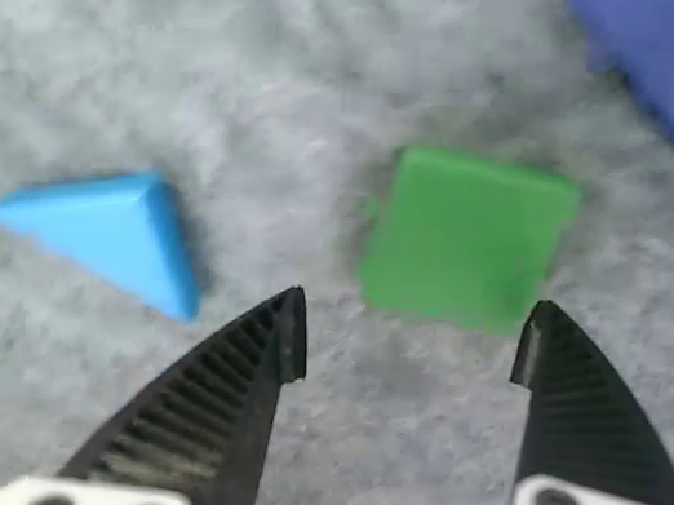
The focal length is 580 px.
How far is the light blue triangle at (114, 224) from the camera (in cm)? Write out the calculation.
Actual size ≈ 2.4 cm
Edge pixels: (90, 269), (142, 175)
Size in pixels = √((142 - 90)² + (269 - 175)²) = 107 px
Distance = focal length · actual size / size in pixels = 580 · 2.4 / 107 = 13.0 cm
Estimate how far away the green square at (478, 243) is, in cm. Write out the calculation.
Actual size ≈ 3.5 cm
Edge pixels: (378, 220), (550, 260)
Size in pixels = √((550 - 378)² + (260 - 220)²) = 177 px
Distance = focal length · actual size / size in pixels = 580 · 3.5 / 177 = 11.5 cm
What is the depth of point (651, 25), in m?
0.100
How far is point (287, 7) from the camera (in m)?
0.109
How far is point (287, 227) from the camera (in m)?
0.128
